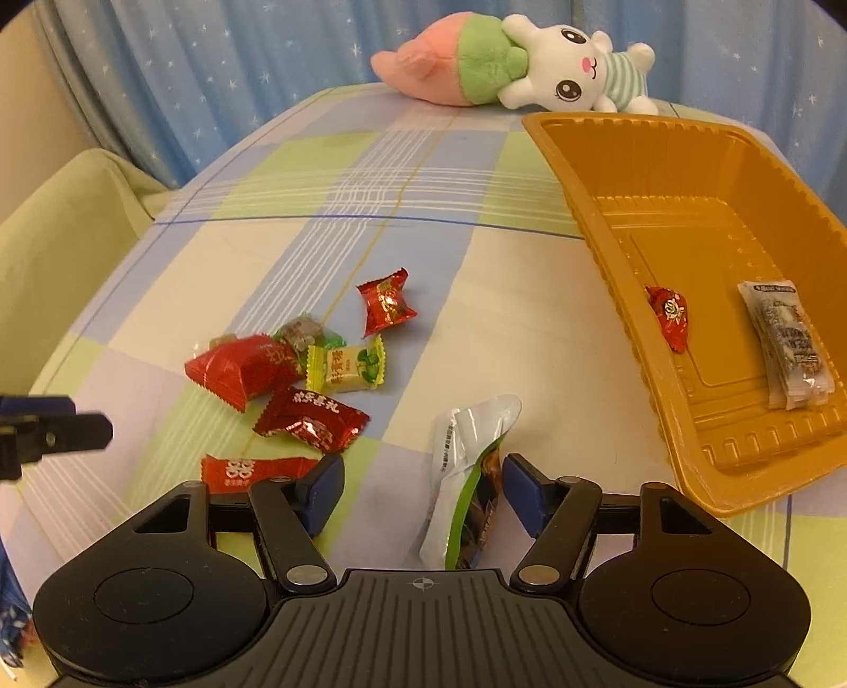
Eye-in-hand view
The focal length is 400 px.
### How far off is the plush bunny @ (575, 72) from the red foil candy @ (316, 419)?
Approx. 43.1 cm.

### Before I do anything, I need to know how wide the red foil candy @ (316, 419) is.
Approx. 2.6 cm.

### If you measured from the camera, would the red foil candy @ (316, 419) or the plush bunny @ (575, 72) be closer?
The red foil candy.

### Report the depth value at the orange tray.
Approx. 24.9 cm.

